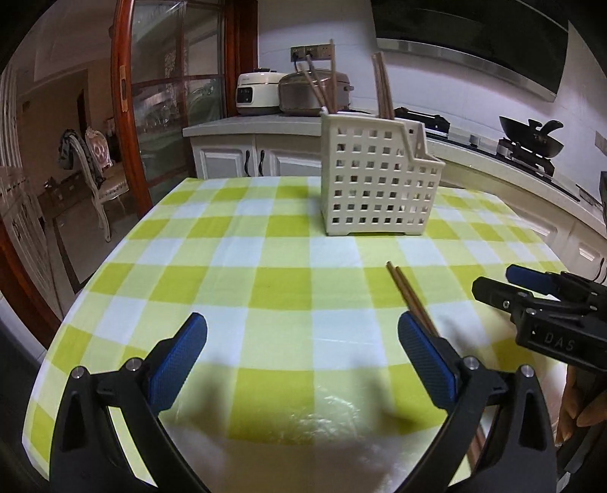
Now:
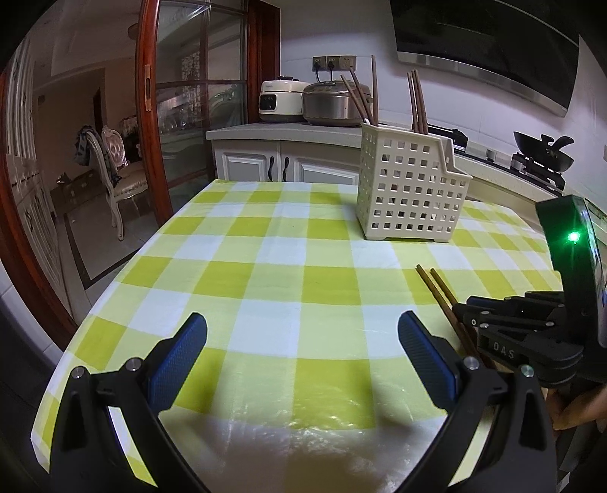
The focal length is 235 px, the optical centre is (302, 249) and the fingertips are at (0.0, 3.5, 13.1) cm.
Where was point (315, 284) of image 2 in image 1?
[266, 287]
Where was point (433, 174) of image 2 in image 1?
[398, 162]
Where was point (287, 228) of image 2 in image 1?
[247, 227]
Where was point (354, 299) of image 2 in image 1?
[305, 303]
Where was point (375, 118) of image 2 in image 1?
[333, 106]
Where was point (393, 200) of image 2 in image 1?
[354, 192]
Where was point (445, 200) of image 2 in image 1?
[414, 189]
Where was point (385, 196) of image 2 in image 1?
[344, 188]
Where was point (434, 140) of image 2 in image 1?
[396, 125]
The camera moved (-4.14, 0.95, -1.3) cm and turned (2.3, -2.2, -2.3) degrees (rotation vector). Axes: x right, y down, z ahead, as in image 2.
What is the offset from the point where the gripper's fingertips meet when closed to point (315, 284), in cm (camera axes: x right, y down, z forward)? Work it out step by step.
Match in image 1: (266, 287)
Lens distortion: small
Without the rotation = (266, 287) rotated by (-2.3, 2.2, 2.3) degrees = (273, 295)
Disparity in x = 273 − 315 = -42 px
Pixels from centre = 273 − 302 = -29 px
Depth = (focal length × move right − pixels from centre × move ahead) / disparity = (235 × (-4.14) − (-29) × (-1.3)) / (-42) = (-972.9 − 37.7) / (-42) = -1010.6 / (-42) = 24.1 cm
Right of the camera = (x − centre x) × depth / focal length = (315 − 302) × 24.1 / 235 = 1.3 cm
Down from the camera = (y − centre y) × depth / focal length = (284 − 249) × 24.1 / 235 = 3.6 cm
From the fingertips = (right, down, depth) − fingertips = (1.3, 3.6, 24.1) − (0.0, 3.5, 13.1) = (1.3, 0.1, 11.0) cm
Between the fingers? no
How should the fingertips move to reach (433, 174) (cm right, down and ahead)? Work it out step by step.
Match in image 1: (398, 162)
Lens distortion: too large to triangulate
Estimated depth ≈ 24.6 cm
Right of the camera ≈ 16.1 cm
Down from the camera ≈ -9.3 cm
From the fingertips = (right, down, depth) − fingertips = (16.1, -9.3, 24.6) − (0.0, 3.5, 13.1) = (16.1, -12.8, 11.5) cm
Between the fingers? no
